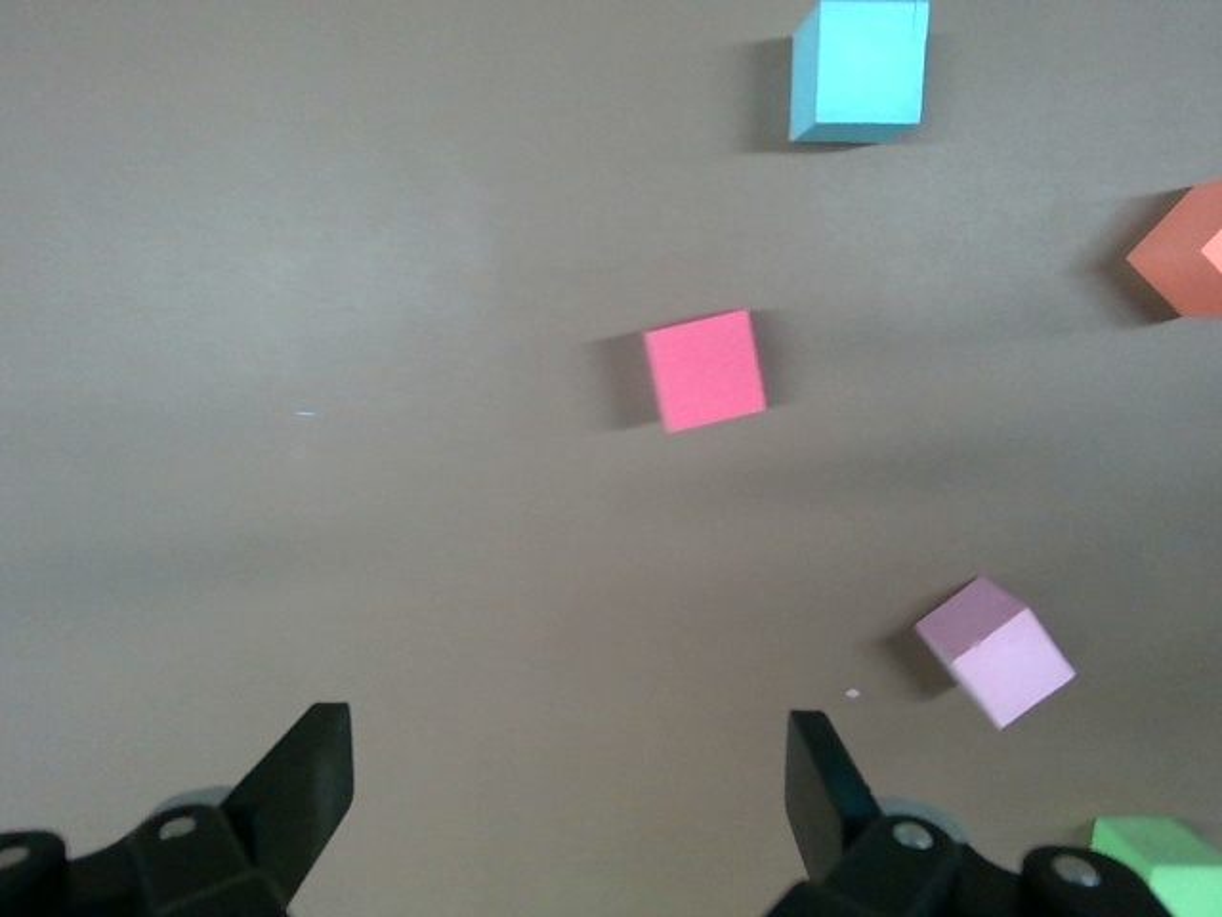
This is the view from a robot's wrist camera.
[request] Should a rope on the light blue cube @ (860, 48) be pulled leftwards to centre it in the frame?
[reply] Yes.
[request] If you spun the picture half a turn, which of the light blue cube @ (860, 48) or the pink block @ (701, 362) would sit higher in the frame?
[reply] The pink block.
